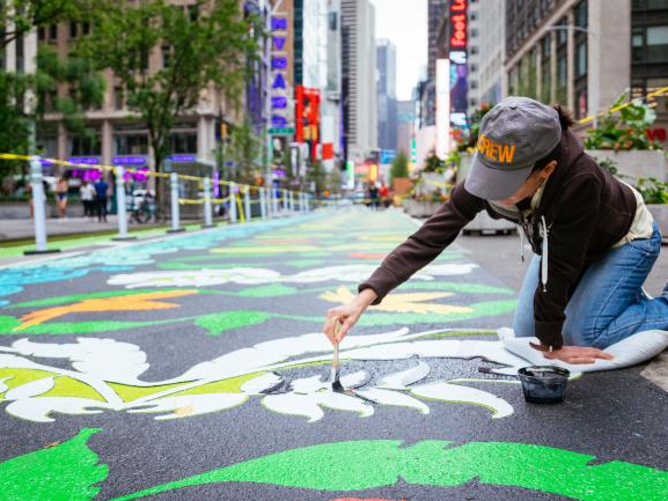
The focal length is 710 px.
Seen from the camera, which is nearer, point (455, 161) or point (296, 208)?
point (455, 161)

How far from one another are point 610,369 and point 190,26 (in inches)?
942

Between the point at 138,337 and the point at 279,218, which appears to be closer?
the point at 138,337

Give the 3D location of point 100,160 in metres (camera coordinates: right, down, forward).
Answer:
(-20.67, -7.98, 62.09)

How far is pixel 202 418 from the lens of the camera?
8.28 feet

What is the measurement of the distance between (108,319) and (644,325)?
3.23m

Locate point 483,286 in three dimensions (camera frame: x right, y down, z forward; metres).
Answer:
(1.28, 0.31, 6.08)

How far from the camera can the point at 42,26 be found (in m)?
14.2

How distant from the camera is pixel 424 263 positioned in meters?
2.80

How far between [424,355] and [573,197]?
121 cm

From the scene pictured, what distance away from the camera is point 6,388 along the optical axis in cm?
297

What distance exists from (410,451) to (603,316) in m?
1.43

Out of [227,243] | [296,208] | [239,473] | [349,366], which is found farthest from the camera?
[296,208]

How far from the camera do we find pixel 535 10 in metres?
62.3

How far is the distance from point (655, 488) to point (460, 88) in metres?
77.0

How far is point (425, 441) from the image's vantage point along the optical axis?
226 centimetres

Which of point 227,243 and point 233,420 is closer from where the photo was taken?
point 233,420

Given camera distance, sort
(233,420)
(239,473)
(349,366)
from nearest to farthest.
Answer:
(239,473), (233,420), (349,366)

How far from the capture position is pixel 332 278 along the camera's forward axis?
6.89m

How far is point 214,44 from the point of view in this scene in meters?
24.9

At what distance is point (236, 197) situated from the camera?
2645 centimetres

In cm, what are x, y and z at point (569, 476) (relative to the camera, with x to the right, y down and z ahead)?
(65, 63, 198)

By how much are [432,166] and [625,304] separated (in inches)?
811
